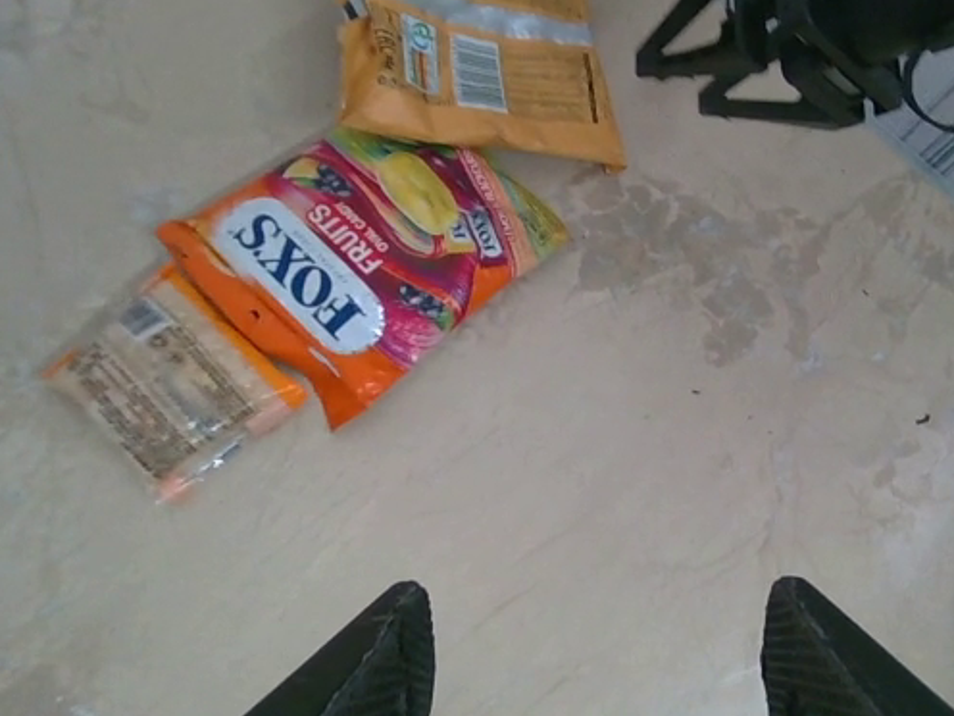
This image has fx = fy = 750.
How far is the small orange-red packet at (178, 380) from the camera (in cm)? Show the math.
Physical size ≈ 6.9 cm
Edge pixels: (114, 442), (232, 329)
Apparent size = √((232 - 114)² + (442 - 329)²) = 163 px
Distance from the camera = focal length · physical size / apparent size = 750 · 6.9 / 163 = 31.7 cm
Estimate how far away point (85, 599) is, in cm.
31.8
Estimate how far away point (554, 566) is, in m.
0.37
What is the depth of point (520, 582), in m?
0.36
